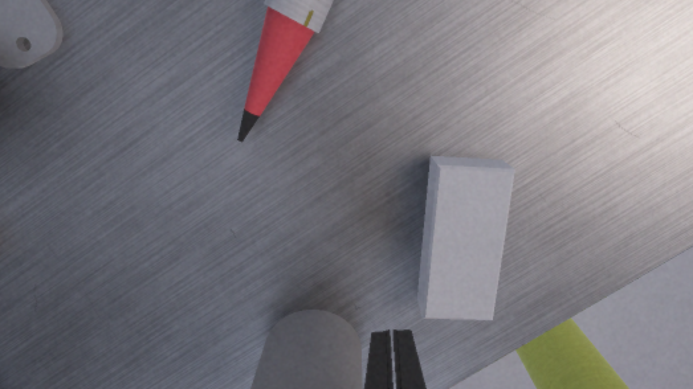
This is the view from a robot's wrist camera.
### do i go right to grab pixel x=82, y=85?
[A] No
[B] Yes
A

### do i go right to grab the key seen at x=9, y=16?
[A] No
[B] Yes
A

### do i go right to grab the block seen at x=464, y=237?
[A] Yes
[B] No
A

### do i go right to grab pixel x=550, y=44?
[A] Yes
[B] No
A

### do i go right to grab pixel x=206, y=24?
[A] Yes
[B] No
B

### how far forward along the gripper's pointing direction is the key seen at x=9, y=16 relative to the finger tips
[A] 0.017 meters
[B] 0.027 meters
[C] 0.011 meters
B

